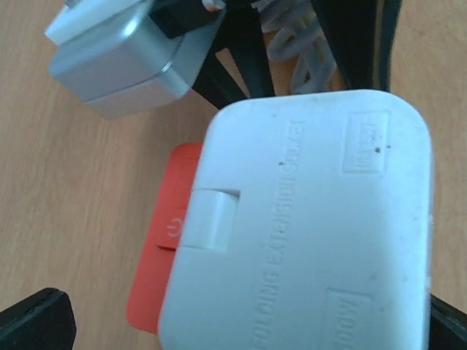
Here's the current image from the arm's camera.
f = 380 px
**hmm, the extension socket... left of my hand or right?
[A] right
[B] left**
[A] right

